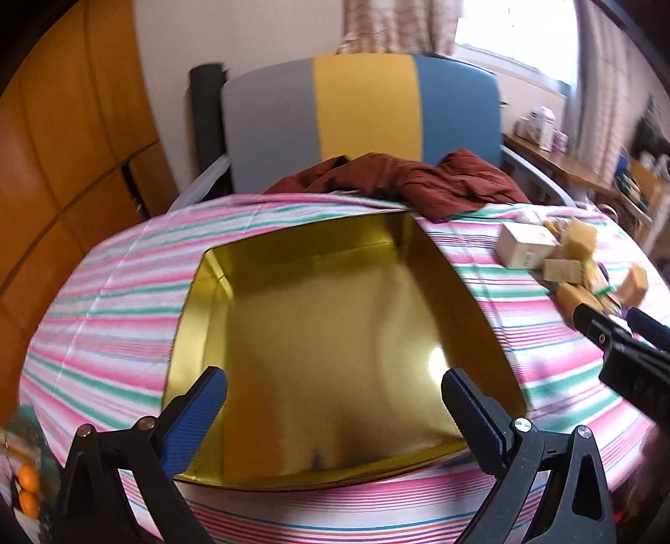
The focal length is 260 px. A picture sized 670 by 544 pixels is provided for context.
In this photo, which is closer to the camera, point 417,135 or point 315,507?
point 315,507

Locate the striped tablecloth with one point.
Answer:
(105, 301)

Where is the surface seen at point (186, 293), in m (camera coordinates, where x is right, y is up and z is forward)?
(-0.216, -0.002, 0.333)

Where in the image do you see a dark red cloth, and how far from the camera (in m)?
[402,180], 0.395 m

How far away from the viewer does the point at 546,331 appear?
0.748 ft

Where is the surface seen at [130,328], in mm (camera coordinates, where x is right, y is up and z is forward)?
(-310, -54, 299)

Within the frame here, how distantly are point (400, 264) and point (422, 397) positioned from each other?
6.83 inches

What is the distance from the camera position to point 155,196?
1001mm

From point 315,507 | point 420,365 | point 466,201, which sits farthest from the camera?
point 466,201

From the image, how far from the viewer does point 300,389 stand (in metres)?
0.222

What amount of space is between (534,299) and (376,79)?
89.3 centimetres

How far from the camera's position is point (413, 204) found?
1.317ft

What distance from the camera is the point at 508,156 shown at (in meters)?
0.755

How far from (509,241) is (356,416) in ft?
1.001

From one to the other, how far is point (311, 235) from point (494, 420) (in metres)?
0.296

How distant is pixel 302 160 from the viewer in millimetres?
877

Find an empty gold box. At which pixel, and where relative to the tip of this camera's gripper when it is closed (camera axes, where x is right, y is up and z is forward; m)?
[335, 347], offset (0.002, -0.019, 0.118)

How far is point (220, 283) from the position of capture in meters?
0.328

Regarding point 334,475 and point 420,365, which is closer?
point 334,475

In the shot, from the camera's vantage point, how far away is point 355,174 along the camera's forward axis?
1.490 ft
